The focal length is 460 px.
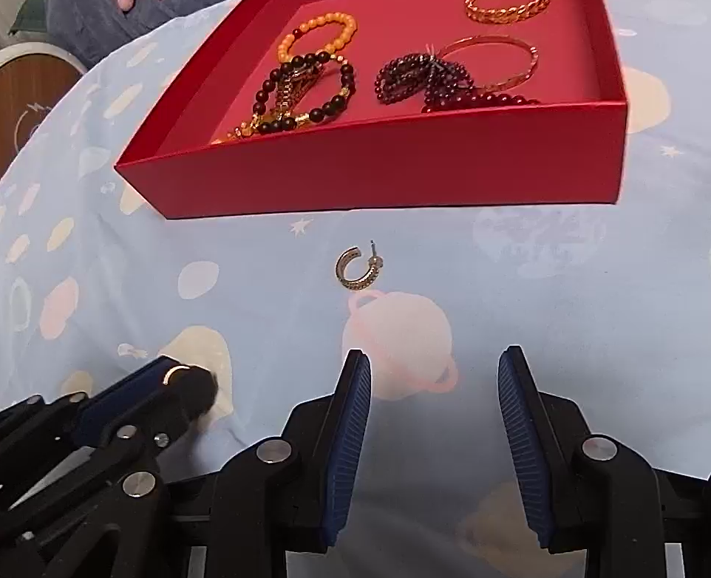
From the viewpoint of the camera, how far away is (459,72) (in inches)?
8.07

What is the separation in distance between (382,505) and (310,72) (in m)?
0.238

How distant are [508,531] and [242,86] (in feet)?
1.021

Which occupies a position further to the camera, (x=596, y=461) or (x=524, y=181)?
(x=524, y=181)

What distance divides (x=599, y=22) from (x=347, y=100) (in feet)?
0.469

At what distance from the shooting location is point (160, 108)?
0.239 m

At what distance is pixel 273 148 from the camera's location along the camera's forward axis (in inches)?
6.83

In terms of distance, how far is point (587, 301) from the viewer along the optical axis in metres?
0.139

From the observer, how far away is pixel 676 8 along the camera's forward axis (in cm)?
19.4

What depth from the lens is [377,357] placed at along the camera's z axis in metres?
0.161

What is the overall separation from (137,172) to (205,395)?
122mm

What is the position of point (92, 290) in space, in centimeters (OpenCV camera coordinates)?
(-16.5, 0.4, 25.2)

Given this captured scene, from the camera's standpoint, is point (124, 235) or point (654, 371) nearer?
point (654, 371)

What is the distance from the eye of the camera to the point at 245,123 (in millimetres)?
259

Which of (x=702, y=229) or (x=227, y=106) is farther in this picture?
(x=227, y=106)

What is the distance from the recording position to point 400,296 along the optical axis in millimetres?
170

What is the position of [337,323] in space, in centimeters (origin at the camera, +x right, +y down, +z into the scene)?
(-0.7, 1.3, 17.4)

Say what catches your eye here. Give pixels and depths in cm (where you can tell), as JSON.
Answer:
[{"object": "red box", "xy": [386, 168], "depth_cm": 16.9}, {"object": "round wooden stool", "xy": [13, 117]}]
